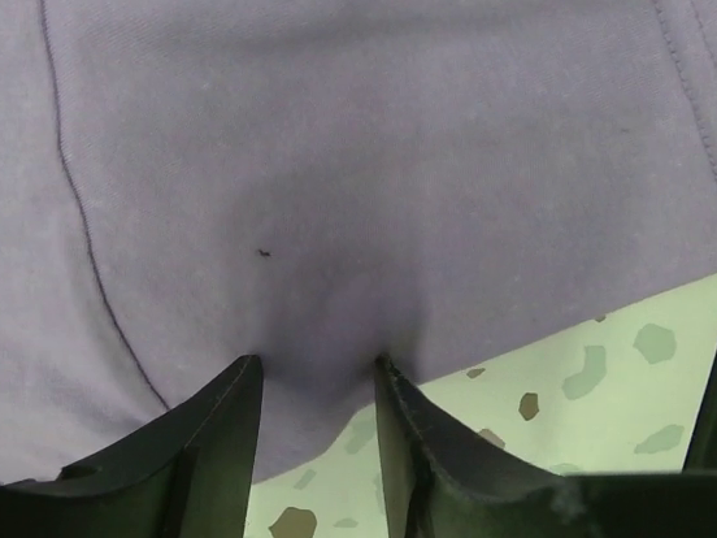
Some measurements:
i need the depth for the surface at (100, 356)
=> Approx. 15.0 cm.
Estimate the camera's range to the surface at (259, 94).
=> Approx. 12.0 cm.
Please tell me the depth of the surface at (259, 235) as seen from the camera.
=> Approx. 13.4 cm.
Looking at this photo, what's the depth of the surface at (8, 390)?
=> Approx. 15.6 cm.
